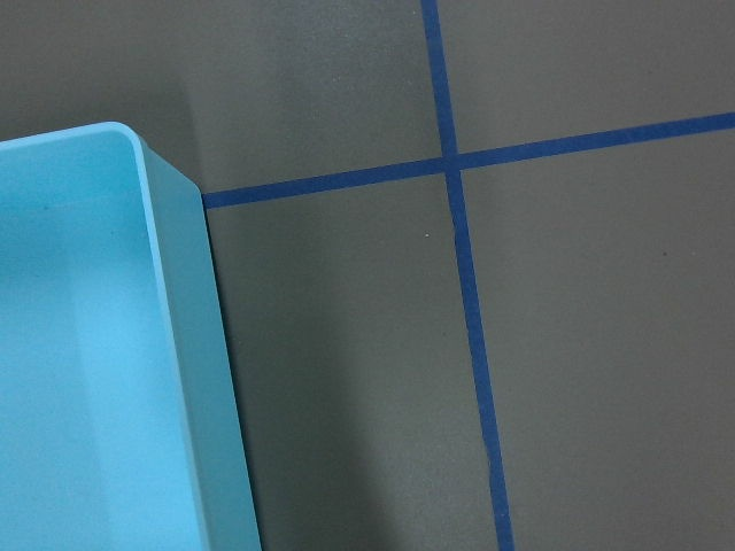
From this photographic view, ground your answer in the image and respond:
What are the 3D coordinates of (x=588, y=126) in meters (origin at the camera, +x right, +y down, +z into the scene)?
(0.143, -0.095, 0.343)

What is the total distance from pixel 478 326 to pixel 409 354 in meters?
0.05

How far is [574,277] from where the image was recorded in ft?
1.13

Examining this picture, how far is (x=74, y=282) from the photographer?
0.35 meters

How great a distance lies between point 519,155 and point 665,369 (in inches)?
6.64

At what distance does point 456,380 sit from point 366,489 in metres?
0.09

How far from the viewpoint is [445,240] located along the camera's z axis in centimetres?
34.8

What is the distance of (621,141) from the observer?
0.34 metres

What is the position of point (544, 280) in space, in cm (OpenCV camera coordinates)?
(11.6, 0.5, 34.6)

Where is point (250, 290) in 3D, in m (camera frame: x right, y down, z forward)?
(-0.078, 0.012, 0.352)

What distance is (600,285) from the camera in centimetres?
34.5

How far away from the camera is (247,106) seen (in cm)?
35.0

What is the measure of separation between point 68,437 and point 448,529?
10.33 inches

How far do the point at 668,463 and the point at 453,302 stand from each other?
0.18 meters

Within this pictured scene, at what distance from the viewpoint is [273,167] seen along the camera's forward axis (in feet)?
1.15

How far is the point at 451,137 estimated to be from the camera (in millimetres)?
346

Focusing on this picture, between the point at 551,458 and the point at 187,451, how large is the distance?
23.1 cm

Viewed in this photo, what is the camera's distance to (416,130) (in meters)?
0.35
